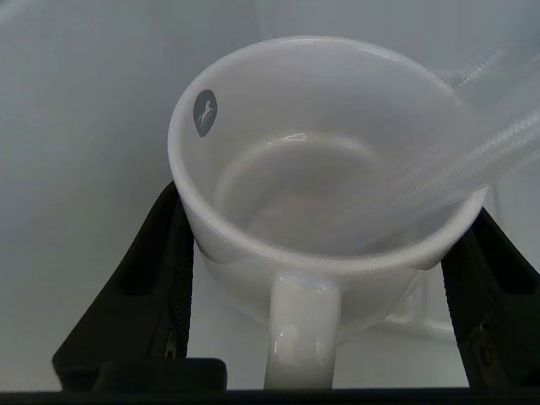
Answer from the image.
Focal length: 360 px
| range to the cup near (311, 168) | 13.7 cm |
| the spot at pixel (30, 58) depth beyond the spot at pixel (335, 126) | 14.7 cm |
| sensor-to-spot at pixel (111, 165) distance | 30.3 cm |
| depth to the spot at pixel (32, 141) | 30.9 cm |
| viewer distance to the spot at pixel (38, 159) | 31.1 cm |
| measured distance the cup near (311, 168) to the spot at pixel (32, 141) | 27.6 cm |
| d(the spot at pixel (30, 58), the spot at pixel (38, 159)) | 8.0 cm |
